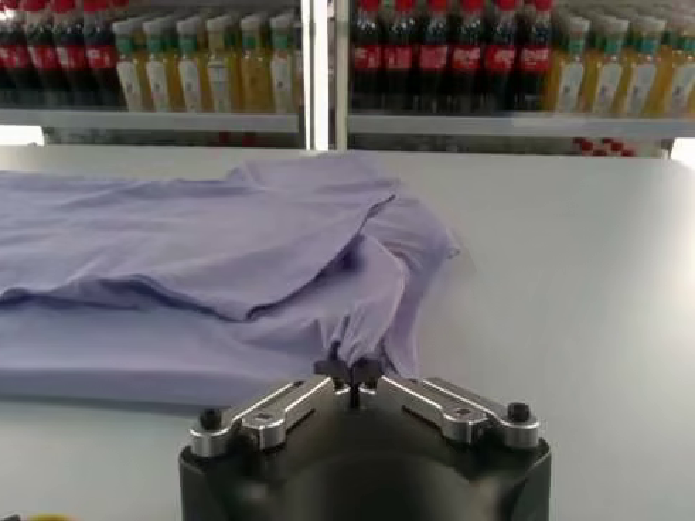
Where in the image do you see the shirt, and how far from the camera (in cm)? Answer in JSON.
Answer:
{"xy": [164, 268], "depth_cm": 31.6}

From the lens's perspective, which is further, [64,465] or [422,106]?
[422,106]

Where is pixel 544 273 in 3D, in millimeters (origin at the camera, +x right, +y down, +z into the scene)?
(145, 10, 349)

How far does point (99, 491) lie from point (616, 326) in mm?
299

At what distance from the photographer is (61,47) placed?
1067 mm

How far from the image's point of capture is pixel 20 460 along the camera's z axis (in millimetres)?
207

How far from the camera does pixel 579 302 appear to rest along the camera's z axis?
319 mm

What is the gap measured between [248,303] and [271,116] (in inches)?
34.03

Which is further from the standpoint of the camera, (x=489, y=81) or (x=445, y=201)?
(x=489, y=81)

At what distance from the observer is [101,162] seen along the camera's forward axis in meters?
0.56

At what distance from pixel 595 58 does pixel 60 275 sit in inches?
42.12

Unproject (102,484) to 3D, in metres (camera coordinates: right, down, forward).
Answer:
(-0.106, 0.097, 0.199)

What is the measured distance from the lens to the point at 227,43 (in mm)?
1057

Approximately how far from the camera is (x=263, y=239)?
1.243 feet

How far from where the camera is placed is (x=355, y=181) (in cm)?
48.1

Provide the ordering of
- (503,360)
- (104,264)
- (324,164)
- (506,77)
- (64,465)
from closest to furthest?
(64,465)
(503,360)
(104,264)
(324,164)
(506,77)

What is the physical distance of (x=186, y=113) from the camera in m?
1.10

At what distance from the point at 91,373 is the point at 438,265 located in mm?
239
